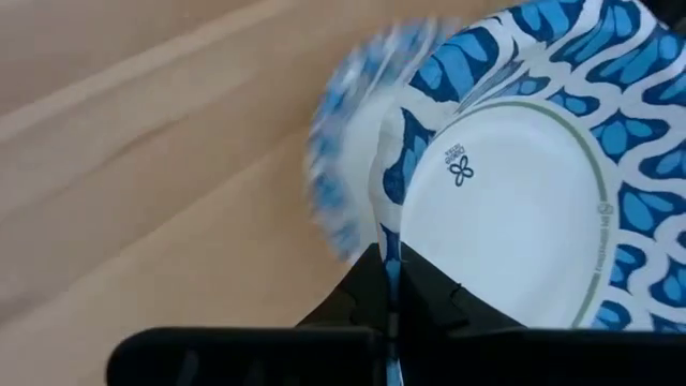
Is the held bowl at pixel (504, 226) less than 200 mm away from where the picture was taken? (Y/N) Y
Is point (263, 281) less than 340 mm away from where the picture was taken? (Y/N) Y
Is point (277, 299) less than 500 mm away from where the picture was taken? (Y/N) Y
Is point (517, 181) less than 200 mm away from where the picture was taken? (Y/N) Y
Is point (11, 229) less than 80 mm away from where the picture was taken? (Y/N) N
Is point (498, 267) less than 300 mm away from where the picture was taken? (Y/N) Y
